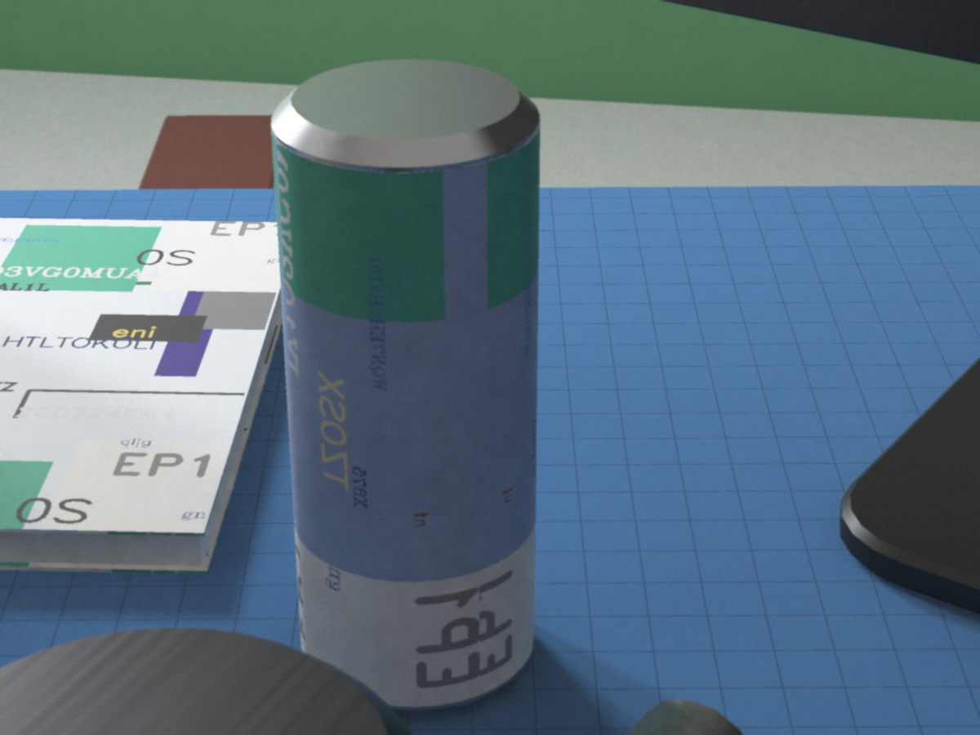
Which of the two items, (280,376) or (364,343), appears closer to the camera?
(364,343)

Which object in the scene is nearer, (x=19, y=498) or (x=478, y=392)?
(x=478, y=392)

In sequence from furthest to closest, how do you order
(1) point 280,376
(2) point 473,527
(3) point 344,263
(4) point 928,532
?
(1) point 280,376, (4) point 928,532, (2) point 473,527, (3) point 344,263

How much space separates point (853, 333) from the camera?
23.15 inches

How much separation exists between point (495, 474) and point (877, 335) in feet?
0.72

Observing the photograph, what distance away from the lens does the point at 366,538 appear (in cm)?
40.3

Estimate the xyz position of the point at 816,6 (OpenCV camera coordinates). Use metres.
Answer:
(0.085, -0.094, 0.512)

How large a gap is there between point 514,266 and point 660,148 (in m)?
2.79

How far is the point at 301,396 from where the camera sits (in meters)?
0.40

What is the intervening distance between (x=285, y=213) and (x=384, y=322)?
0.03 metres

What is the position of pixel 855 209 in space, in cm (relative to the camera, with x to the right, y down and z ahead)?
(12.5, -5.4, 67.0)

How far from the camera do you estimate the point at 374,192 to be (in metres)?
0.37

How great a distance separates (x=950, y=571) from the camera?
1.508 ft

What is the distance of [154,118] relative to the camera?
326.4 centimetres

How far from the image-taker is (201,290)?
58.7 centimetres

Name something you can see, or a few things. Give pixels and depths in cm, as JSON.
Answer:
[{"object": "can", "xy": [412, 372], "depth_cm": 38.3}]

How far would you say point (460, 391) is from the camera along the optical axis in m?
0.39

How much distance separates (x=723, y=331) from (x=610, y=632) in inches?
6.25
